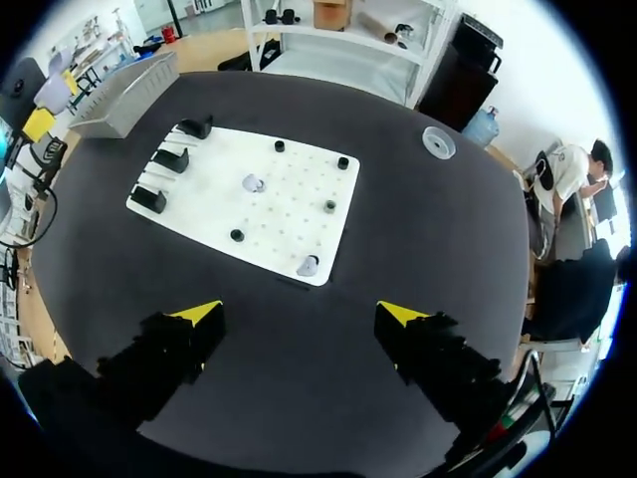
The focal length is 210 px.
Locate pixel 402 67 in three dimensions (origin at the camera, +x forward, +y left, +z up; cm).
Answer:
(117.2, -77.9, 133.5)

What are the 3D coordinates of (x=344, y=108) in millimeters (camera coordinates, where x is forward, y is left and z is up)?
(288, -61, 197)

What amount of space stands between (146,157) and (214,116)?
13.3 centimetres

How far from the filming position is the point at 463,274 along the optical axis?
8.37 inches

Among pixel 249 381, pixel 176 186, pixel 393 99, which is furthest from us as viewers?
pixel 393 99

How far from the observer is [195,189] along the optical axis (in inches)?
9.04

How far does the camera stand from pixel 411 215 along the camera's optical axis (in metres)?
0.234

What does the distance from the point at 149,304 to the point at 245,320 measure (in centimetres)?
12.6

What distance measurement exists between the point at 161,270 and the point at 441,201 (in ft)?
1.204

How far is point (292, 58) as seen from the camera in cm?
130.2

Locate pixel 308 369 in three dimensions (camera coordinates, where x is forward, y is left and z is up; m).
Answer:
(0.180, -0.002, -0.139)

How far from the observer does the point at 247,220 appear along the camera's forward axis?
0.718 feet

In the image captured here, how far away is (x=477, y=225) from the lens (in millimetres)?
234

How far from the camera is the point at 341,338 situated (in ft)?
0.627

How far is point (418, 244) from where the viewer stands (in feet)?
0.731

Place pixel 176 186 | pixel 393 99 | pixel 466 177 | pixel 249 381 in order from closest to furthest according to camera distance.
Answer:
pixel 249 381 < pixel 176 186 < pixel 466 177 < pixel 393 99

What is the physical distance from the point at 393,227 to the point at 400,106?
24.3cm

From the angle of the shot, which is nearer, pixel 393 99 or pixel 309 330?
pixel 309 330

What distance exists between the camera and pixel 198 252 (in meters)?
0.213

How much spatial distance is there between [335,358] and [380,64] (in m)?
1.936

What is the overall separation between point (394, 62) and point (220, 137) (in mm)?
1750

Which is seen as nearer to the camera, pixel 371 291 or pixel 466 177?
pixel 371 291
